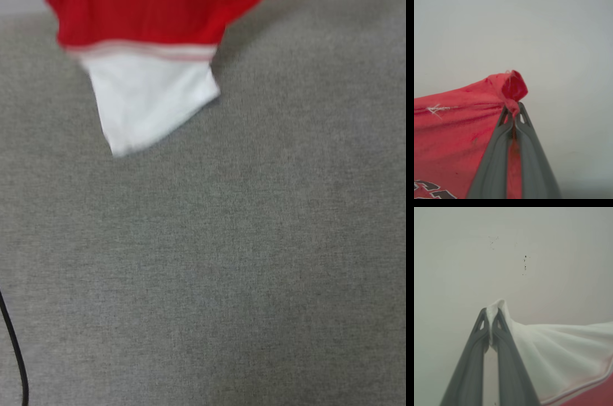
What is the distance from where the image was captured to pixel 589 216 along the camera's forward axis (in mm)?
403

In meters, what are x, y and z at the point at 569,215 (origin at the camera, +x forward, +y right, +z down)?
(0.385, 0.156, -0.255)

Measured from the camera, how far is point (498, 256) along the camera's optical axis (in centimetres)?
42.7

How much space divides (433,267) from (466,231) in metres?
0.148

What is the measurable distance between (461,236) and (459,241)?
1.7 cm

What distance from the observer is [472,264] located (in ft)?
1.327

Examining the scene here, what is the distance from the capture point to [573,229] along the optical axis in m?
0.388

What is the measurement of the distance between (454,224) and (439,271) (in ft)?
0.484

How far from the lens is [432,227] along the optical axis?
0.348 metres

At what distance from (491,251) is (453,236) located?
0.394 feet

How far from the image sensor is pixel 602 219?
41.4cm

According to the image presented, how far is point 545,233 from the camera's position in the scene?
380 mm

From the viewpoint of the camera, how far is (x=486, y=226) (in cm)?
39.7

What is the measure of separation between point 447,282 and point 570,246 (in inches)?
15.04

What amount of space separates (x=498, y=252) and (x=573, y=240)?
22.0 centimetres

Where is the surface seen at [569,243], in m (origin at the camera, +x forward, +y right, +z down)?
(0.406, 0.160, -0.183)

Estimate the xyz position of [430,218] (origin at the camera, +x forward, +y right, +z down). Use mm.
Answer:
(343, -235, -251)

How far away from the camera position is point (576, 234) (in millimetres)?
395
